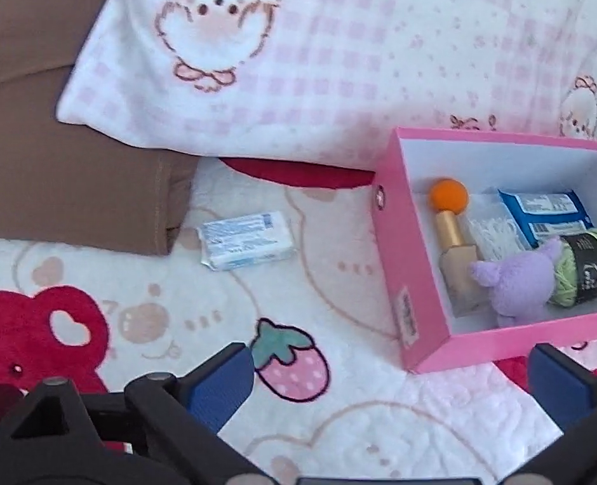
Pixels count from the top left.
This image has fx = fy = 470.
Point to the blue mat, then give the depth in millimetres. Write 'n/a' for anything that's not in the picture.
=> n/a
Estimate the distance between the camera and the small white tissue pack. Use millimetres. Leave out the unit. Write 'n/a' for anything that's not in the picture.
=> 441
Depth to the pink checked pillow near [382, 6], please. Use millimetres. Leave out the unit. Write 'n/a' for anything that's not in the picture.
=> 406
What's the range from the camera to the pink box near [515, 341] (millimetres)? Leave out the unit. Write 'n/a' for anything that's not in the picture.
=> 364
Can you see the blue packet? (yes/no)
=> Yes.
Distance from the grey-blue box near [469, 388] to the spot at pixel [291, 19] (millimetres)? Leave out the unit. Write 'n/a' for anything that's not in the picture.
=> n/a
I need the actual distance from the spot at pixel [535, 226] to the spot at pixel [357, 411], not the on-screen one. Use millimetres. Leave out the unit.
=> 288
